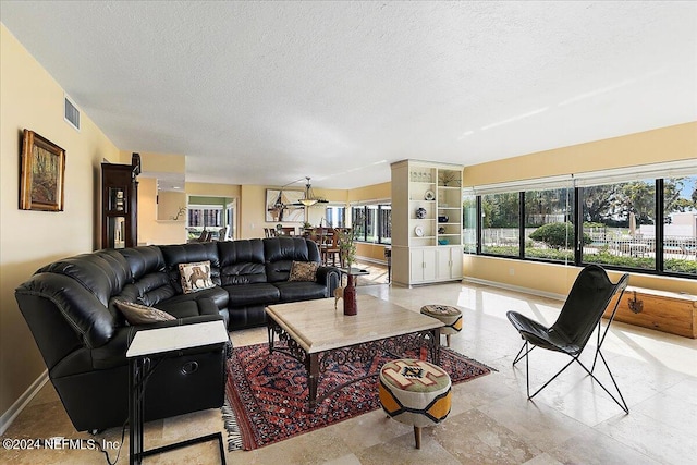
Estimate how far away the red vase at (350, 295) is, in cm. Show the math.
Endpoints: (348, 274), (350, 316)
Physical span ~ 36.0 cm
Span in pixels = sqrt((350 - 348)**2 + (316 - 274)**2) = 42 px
Focal length ~ 320 px
Distance from the camera = focal length * physical span / span in pixels = 320 * 36.0 / 42 = 274.3 cm
